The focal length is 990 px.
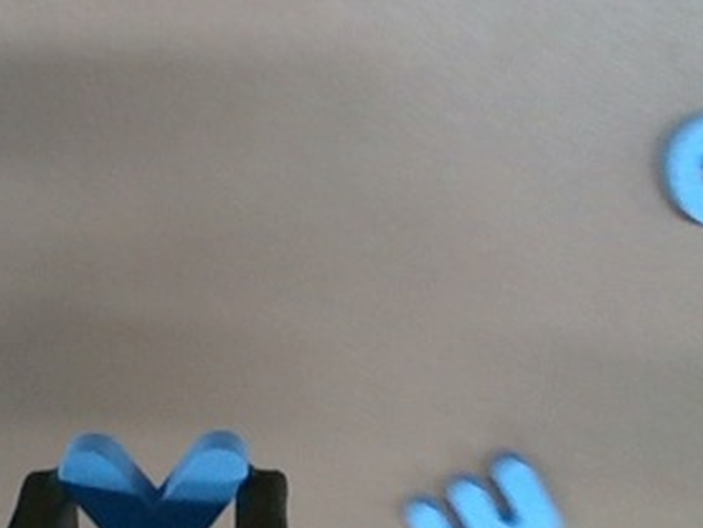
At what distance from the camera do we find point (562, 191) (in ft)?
0.900

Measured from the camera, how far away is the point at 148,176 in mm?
269

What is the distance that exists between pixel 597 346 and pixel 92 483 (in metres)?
0.173

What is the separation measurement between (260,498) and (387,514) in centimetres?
15.0

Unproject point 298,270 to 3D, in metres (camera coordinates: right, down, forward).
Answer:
(-0.015, 0.001, 0.277)

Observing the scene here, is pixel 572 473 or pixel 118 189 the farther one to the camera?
pixel 572 473

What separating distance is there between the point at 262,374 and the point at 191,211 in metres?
0.051

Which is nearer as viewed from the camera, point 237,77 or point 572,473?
point 237,77

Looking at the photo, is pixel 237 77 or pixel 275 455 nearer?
pixel 237 77

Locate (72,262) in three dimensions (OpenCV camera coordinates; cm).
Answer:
(-8.0, 0.0, 27.4)

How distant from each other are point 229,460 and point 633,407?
0.550 feet

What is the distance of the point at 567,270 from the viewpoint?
27.9cm

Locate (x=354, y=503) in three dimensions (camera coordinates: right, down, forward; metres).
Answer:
(0.000, 0.068, 0.293)

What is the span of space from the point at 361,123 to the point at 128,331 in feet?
0.291

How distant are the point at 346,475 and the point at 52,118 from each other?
5.20 inches

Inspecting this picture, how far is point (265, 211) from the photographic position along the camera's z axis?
0.895 ft

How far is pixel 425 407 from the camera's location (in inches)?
11.31

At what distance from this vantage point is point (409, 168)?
0.890 ft

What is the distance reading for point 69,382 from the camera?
0.282m

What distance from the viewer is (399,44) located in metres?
0.263

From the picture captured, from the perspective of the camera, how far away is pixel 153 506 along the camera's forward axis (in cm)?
14.9
